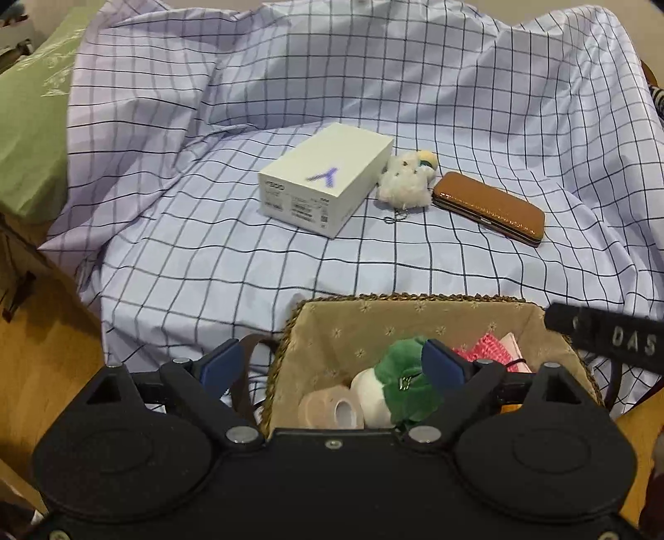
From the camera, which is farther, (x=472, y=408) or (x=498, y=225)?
(x=498, y=225)

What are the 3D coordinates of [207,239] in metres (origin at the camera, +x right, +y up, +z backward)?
(-0.137, 0.034, -0.311)

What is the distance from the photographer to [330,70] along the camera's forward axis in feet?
1.48

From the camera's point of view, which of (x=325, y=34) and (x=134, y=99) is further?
(x=325, y=34)

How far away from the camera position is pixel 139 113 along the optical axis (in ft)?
1.05

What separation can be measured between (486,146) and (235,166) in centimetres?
42.8

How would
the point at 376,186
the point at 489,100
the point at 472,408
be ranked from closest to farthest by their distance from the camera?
the point at 472,408
the point at 376,186
the point at 489,100

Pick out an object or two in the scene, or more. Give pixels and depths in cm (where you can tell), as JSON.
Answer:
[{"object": "green cushion", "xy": [29, 125]}, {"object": "small white plush keychain", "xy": [405, 181], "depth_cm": 33.3}, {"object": "white box", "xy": [328, 180], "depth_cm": 29.6}, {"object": "woven basket", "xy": [374, 320], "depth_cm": 25.7}, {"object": "checked cloth", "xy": [208, 249], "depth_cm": 30.0}, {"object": "white ball", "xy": [367, 395], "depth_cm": 22.0}]

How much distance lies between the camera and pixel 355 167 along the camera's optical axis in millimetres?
319

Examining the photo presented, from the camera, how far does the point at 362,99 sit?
49.5 centimetres

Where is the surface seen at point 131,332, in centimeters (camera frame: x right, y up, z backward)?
(-20.3, -6.1, -25.5)

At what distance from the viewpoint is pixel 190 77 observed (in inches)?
15.63

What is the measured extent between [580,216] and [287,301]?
16.42 inches

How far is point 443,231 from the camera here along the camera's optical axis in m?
0.33

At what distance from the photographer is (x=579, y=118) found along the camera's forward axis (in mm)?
366

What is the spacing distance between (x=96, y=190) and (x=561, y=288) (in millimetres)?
582

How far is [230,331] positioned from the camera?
0.26 metres

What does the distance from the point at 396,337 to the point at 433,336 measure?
33mm
